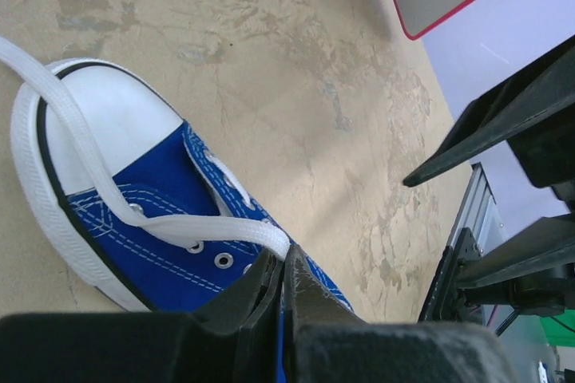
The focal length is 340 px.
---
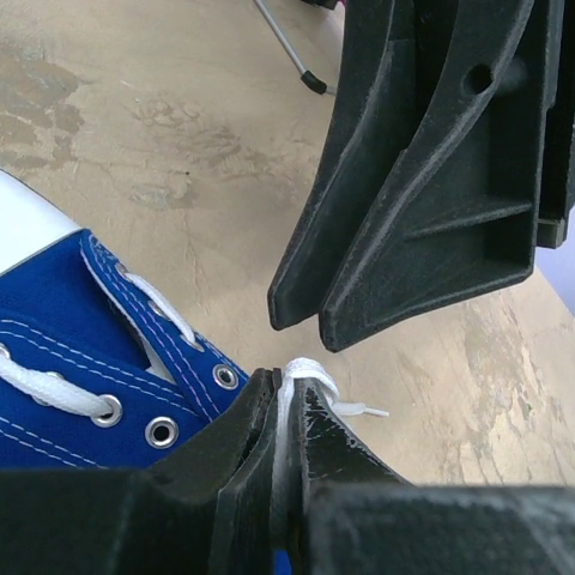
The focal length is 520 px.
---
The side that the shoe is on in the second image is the left.
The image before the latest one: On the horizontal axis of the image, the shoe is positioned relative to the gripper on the left.
